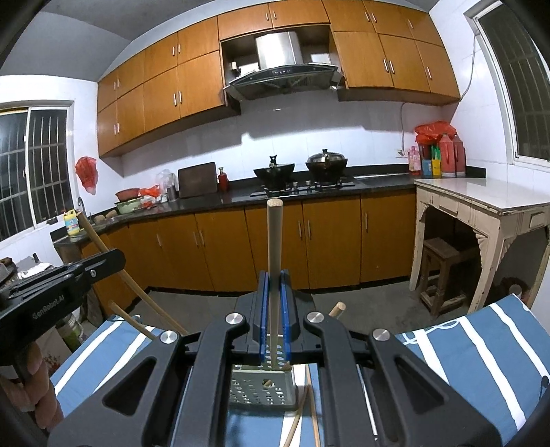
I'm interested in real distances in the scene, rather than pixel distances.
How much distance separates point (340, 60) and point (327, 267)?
4.998ft

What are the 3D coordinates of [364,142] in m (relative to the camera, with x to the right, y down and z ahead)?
(0.785, -0.703, 1.639)

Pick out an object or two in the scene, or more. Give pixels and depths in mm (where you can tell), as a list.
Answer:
- long handle [130, 281]
- cloth [482, 358]
- grey holder [263, 392]: 216 mm

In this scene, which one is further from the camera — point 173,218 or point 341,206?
point 173,218

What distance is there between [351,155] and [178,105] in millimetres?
1526

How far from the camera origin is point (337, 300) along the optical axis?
138.1cm

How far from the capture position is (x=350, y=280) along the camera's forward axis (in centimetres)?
143.7

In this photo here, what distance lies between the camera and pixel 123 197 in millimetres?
1785

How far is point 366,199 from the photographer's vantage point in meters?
1.240

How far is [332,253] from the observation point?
1.383 meters

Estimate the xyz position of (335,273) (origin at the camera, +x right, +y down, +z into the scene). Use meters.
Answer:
(0.430, 0.356, 1.431)

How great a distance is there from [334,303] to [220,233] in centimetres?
93.3

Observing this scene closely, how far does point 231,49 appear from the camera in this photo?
136.2 centimetres

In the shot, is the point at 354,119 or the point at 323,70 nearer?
the point at 323,70

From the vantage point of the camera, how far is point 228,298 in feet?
5.249

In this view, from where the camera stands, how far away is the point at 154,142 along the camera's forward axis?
1.906 meters

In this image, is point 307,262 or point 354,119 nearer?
point 307,262

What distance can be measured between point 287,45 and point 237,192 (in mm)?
1290
